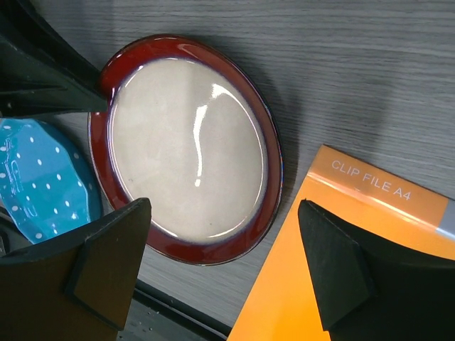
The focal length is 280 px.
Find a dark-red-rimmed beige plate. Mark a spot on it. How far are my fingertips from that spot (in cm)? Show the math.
Where the fingertips would meet: pixel (223, 203), depth ≈ 14.9 cm
Dark-red-rimmed beige plate: pixel (185, 140), depth ≈ 24.1 cm
Ahead = object depth - fingertip depth = 24.1 - 14.9 = 9.2 cm
Right of the fingertips ≈ -3.4 cm
Down from the fingertips ≈ -4.4 cm
Total distance = √(ahead² + right² + down²) = √(9.2² + (-3.4)² + (-4.4)²) = 10.7 cm
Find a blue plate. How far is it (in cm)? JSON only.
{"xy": [50, 195], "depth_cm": 36.5}
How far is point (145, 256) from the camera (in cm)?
32.9
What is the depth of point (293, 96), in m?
0.200
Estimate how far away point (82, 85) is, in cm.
23.3
